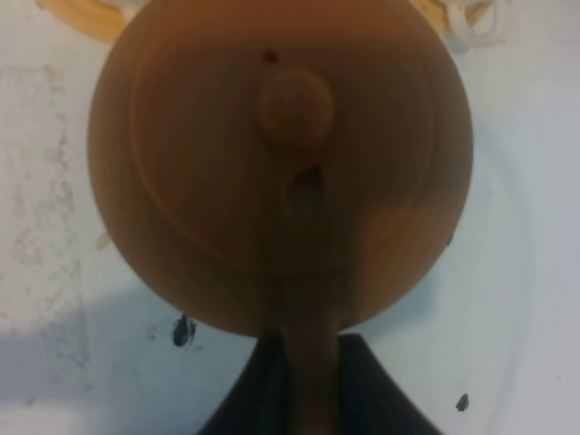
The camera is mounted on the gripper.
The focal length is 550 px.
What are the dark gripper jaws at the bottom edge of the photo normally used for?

They are used for grasping and holding objects.

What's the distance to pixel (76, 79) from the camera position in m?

0.178 metres

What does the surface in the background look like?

A whitish surface with dark specks

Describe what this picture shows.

A close view of a round brown object, resembling a lid with a small knob, above a speckled whitish surface, with dark gripper jaws at the bottom and a white loop near the top right.

